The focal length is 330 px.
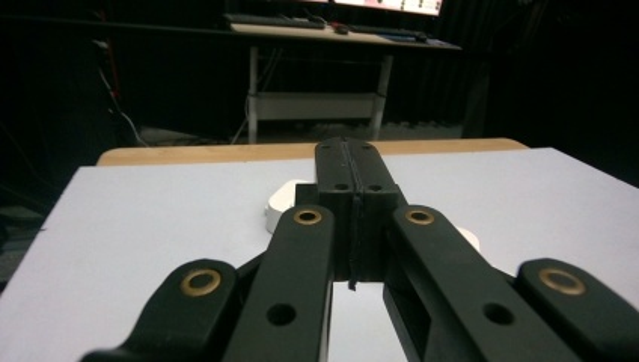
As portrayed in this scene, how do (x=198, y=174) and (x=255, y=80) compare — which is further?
(x=255, y=80)

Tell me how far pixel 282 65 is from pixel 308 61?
0.169 meters

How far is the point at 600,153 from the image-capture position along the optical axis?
101.6cm

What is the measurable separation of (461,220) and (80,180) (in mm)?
463

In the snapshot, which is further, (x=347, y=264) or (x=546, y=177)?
(x=546, y=177)

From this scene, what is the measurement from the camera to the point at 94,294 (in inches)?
9.99

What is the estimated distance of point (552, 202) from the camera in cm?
46.0

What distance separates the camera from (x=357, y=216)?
85mm

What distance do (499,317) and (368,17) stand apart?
1.990 m

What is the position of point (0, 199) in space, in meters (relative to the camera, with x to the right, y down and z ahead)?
(-1.260, 0.073, 1.285)

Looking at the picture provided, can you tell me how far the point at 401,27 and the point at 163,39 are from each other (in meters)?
1.338

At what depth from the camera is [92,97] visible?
1339 mm

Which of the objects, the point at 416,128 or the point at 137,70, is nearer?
the point at 137,70

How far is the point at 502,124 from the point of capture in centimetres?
137.7

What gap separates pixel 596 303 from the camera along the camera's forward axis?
0.178ft

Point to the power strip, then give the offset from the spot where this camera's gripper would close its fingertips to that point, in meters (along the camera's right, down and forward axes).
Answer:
(287, 198), offset (-0.044, 0.016, 0.233)

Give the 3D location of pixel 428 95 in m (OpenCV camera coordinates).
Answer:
(0.860, -0.674, 2.576)

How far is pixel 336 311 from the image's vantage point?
264mm
